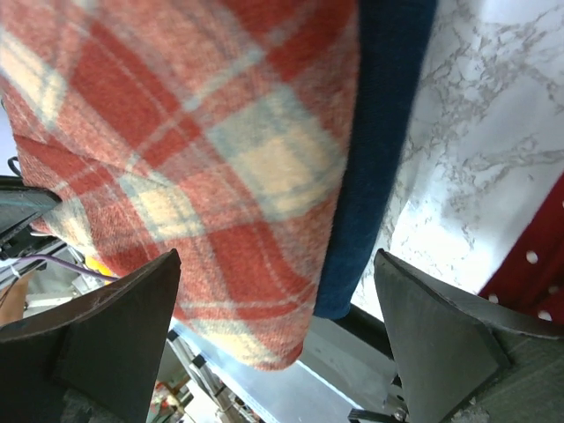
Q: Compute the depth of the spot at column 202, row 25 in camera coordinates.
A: 11.4 cm
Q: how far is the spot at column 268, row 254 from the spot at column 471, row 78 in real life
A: 10.2 cm
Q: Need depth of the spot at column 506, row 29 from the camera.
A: 10.3 cm
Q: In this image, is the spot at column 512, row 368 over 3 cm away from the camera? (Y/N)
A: Y
